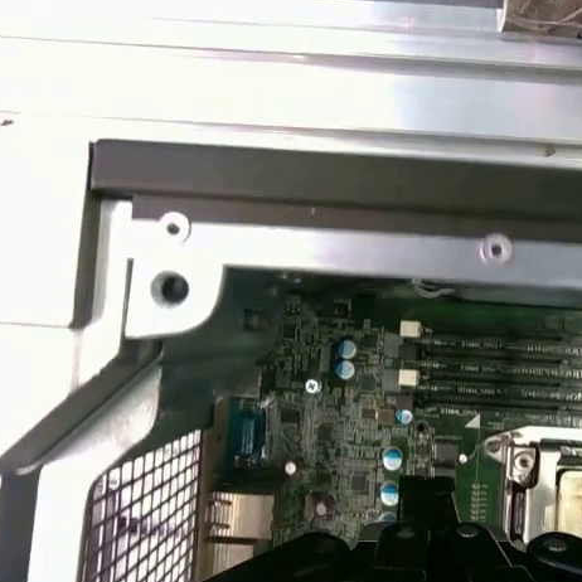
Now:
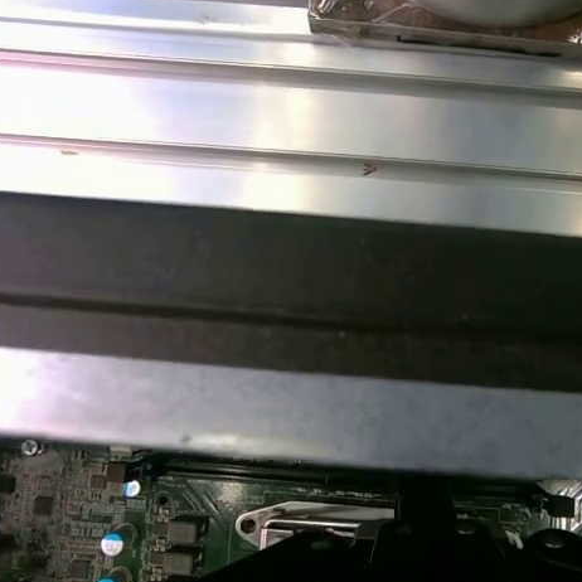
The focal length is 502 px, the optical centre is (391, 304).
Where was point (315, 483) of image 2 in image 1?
[546, 411]
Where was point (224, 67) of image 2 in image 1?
[426, 61]
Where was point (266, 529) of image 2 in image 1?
[508, 449]
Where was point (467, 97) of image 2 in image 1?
out of view
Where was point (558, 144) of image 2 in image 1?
out of view
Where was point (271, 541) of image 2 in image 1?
[513, 457]
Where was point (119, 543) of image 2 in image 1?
[397, 460]
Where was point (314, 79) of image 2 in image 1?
[502, 72]
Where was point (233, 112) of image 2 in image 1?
[435, 102]
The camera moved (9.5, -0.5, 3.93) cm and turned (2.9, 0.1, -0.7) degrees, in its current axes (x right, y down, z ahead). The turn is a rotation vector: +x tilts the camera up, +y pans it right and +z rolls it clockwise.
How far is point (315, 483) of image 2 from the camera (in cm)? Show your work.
In image 1: (546, 411)
Lens distortion: small
With the camera's turn undone = (546, 411) rotated by (-2.9, -0.1, 0.7) degrees = (545, 440)
Shift in x = 545 - 315 = 230 px
Pixels from centre = 545 - 391 = 154 px
Depth = (focal length × move right - pixels from centre × move ahead) / shift = (502 × 9.5 - 154 × 3.93) / 230 = (4769 - 605.22) / 230 = 4163.78 / 230 = 18.1 cm
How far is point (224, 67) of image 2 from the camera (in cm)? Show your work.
In image 1: (426, 61)
Lens distortion: small
With the camera's turn undone = (426, 61) rotated by (-2.9, -0.1, 0.7) degrees = (427, 92)
Shift in x = 427 - 224 = 203 px
Pixels from centre = 427 - 391 = 36 px
Depth = (focal length × move right - pixels from centre × move ahead) / shift = (502 × 9.5 - 36 × 3.93) / 203 = (4769 - 141.48) / 203 = 4627.52 / 203 = 22.8 cm
